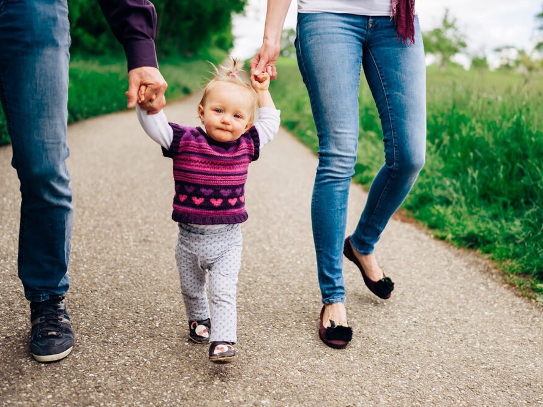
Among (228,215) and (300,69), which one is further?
(300,69)

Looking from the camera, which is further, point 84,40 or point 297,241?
point 84,40

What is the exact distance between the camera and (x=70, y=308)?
8.25 feet

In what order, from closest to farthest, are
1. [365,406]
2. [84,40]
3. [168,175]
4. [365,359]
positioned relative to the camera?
1. [365,406]
2. [365,359]
3. [168,175]
4. [84,40]

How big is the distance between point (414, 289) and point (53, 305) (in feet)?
7.07

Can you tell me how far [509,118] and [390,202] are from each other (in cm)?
299

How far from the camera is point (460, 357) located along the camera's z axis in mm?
2365

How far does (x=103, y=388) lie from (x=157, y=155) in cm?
522

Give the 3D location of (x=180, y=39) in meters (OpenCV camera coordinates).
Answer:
(-5.56, -10.00, 29.94)

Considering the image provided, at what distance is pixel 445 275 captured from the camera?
347 centimetres

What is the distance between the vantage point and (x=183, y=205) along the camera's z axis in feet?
6.55

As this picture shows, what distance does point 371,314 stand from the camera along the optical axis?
2.75m

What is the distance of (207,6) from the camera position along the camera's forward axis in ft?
80.3

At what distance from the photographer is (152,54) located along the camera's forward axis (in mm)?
1917

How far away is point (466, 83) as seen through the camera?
22.1 ft

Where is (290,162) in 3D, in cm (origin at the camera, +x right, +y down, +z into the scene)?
(27, -59, 713)

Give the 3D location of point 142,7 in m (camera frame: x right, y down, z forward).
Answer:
(-0.50, -0.77, 1.91)

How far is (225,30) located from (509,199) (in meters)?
34.5

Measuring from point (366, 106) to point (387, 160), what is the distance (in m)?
5.92

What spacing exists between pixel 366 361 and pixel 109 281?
155 centimetres

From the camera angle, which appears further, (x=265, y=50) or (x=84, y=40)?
(x=84, y=40)

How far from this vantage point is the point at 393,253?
3.84 metres

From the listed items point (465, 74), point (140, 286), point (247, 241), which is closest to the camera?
point (140, 286)
